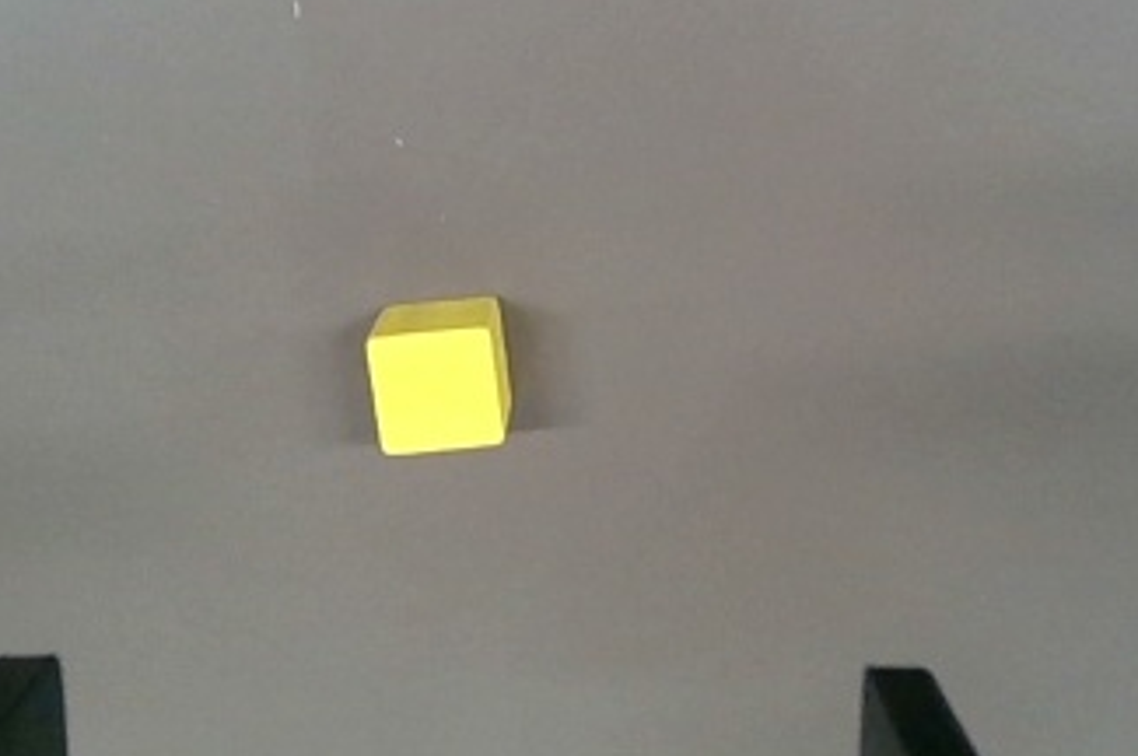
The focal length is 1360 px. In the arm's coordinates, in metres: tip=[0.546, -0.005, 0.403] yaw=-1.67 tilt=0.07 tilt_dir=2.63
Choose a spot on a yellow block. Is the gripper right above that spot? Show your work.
Yellow block: pixel (435, 351)
Spot straight below the gripper: (557, 175)
Gap right in the image ≈ -0.046 m
Gap up in the image ≈ -0.061 m
Image right, in the arm's axes = (cos(yaw), sin(yaw)) = (cos(-1.67), sin(-1.67)) = (-0.099, -0.995)
Image up, in the arm's axes = (-sin(yaw), cos(yaw)) = (0.995, -0.099)
Move = gap right · image right + gap up · image up = -0.046 · (-0.099, -0.995) + (-0.061) · (0.995, -0.099) = (-0.056, 0.052) m
New position = tip + move = (0.546, -0.005) + (-0.056, 0.052) = (0.490, 0.047) m
Distance to move = √((-0.056)² + 0.052²) = 0.076 m
Lined up (within 0.02 m)? 0.076 ≥ 0.02, so no
